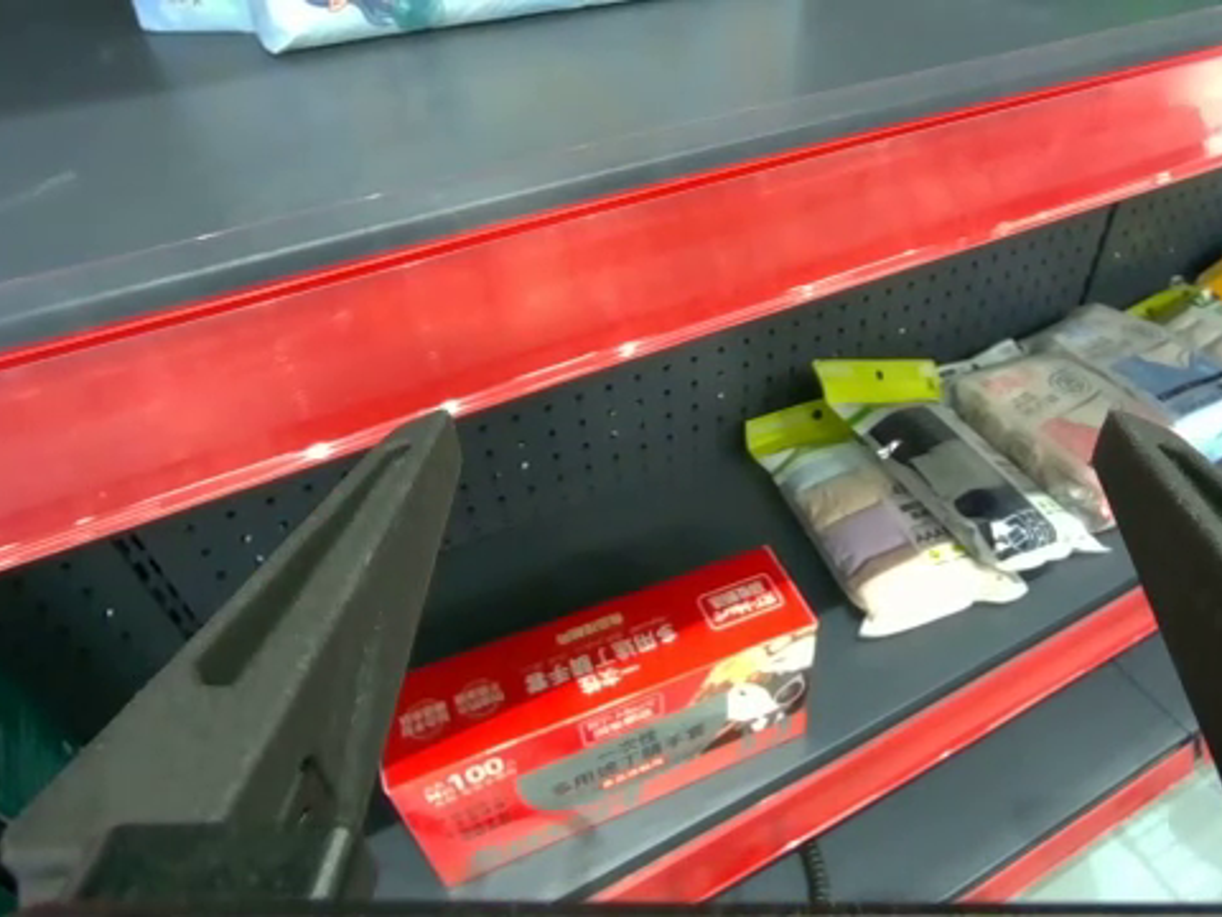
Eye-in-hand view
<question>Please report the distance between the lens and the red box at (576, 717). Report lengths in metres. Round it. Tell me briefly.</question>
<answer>Looks like 0.44 metres.</answer>
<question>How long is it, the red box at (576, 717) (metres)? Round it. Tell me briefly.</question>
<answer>It comes to about 0.24 metres.</answer>
